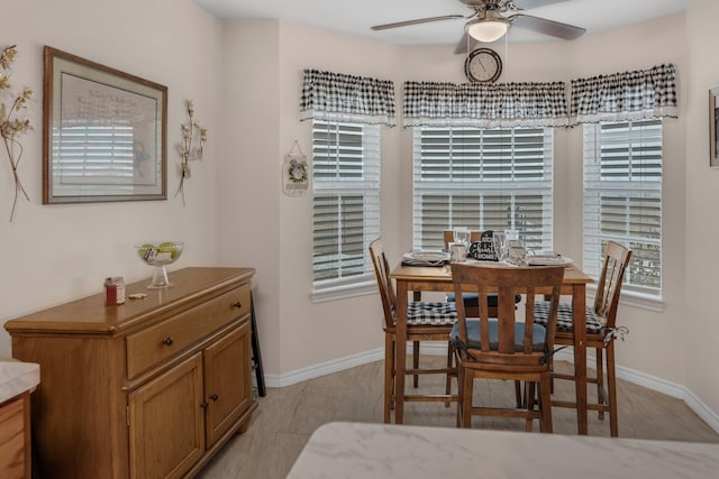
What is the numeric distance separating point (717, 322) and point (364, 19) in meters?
2.85

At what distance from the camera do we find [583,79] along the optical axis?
14.0ft

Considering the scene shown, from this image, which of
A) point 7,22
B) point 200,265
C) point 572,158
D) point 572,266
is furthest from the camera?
point 572,158

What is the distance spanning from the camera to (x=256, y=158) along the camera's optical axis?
388 cm

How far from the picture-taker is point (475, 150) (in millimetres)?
4625

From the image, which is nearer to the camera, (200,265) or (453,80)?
(200,265)

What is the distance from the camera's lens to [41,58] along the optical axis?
2236 mm

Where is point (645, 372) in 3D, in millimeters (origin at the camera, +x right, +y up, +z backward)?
(1967, -920, -3967)

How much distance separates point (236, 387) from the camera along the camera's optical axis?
3.01 metres

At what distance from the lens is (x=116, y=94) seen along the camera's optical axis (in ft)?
8.85

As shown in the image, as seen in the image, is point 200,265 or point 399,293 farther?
point 200,265

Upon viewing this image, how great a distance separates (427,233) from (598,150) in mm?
1422

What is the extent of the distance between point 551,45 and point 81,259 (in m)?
3.65

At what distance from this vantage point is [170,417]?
2.33 metres

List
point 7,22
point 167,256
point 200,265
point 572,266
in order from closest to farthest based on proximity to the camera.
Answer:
point 7,22 < point 167,256 < point 572,266 < point 200,265

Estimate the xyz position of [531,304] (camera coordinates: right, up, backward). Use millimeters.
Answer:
(753, -285, -2518)

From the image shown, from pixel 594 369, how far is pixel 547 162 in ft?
5.31

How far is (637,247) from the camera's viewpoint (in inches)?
159

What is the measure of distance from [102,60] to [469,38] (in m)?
2.17

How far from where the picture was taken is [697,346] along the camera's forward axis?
11.5 ft

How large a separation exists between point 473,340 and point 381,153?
7.09 feet

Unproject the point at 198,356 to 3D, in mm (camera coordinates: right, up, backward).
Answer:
(-719, -521, -2570)

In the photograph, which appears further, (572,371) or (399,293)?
(572,371)
